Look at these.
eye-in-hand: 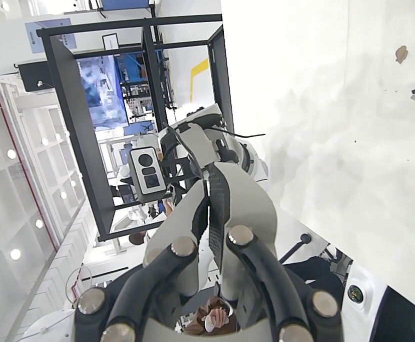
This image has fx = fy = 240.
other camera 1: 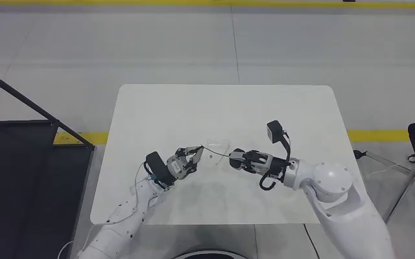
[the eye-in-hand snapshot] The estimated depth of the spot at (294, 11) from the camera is 0.31 m.
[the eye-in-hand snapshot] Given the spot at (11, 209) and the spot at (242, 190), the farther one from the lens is the spot at (11, 209).
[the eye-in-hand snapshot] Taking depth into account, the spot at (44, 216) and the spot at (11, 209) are 0.54 m apart.
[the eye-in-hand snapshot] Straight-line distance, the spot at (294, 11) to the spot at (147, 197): 0.31 m.
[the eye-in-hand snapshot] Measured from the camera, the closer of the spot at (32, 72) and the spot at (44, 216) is the spot at (32, 72).
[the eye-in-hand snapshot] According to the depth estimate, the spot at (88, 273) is 4.52 m from the camera.
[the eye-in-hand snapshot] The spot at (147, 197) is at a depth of 0.29 m.
